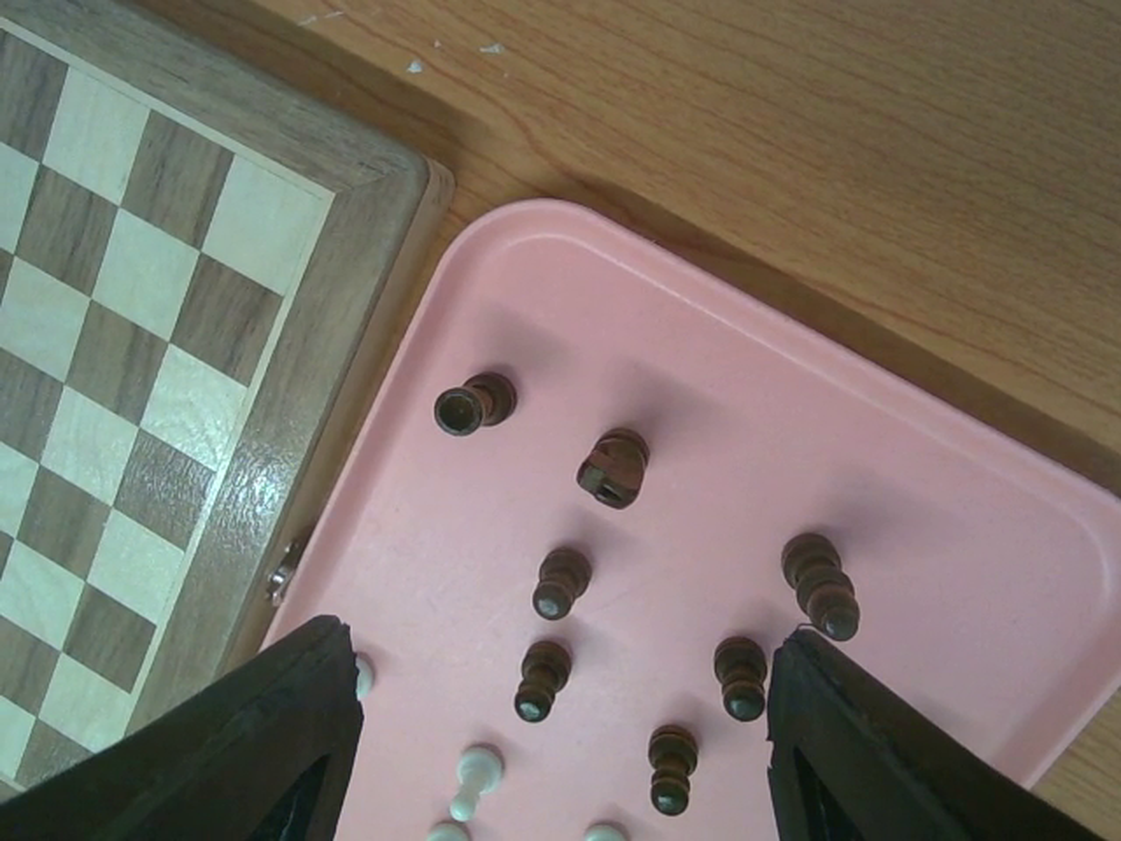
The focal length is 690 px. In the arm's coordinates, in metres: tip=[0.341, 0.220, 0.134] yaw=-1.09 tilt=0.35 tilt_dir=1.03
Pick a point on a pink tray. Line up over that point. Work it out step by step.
Pink tray: at (983, 552)
Spot straight below the gripper: (632, 503)
Error right in the picture: about 0.097 m
Error up in the picture: about -0.019 m
Picture right, in the arm's axes = (cos(yaw), sin(yaw)) = (cos(-1.09), sin(-1.09)) = (0.462, -0.887)
Picture up, in the arm's axes = (-sin(yaw), cos(yaw)) = (0.887, 0.462)
Move = error right * picture right + error up * picture up = 0.097 * (0.462, -0.887) + (-0.019) * (0.887, 0.462) = (0.028, -0.095) m
New position = tip + move = (0.341, 0.220) + (0.028, -0.095) = (0.369, 0.125) m
Distance to move = sqrt(0.028^2 + (-0.095)^2) = 0.099 m
Already lined up (within 0.02 m)? 0.099 >= 0.02, so no
